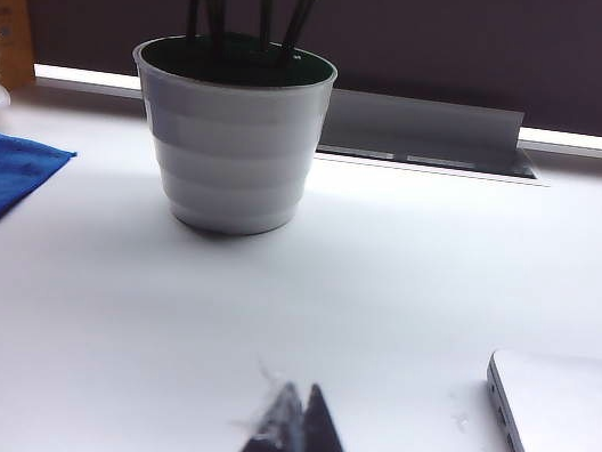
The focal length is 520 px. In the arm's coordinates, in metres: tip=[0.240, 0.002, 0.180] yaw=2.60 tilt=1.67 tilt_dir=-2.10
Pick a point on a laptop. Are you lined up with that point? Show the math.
Laptop: at (572, 413)
Where the gripper would land, going straight down: below the image
Error right in the image ≈ 0.145 m
Error up in the image ≈ 0.145 m
Image right, in the arm's axes = (cos(yaw), sin(yaw)) = (cos(2.60), sin(2.60)) = (-0.857, 0.516)
Image up, in the arm's axes = (-sin(yaw), cos(yaw)) = (-0.516, -0.857)
Move = error right × image right + error up × image up = 0.145 × (-0.857, 0.516) + 0.145 × (-0.516, -0.857) = (-0.199, -0.049) m
New position = tip + move = (0.240, 0.002) + (-0.199, -0.049) = (0.041, -0.047) m
Distance to move = √((-0.199)² + (-0.049)²) = 0.205 m
Lined up (within 0.02 m)? 0.205 ≥ 0.02, so no
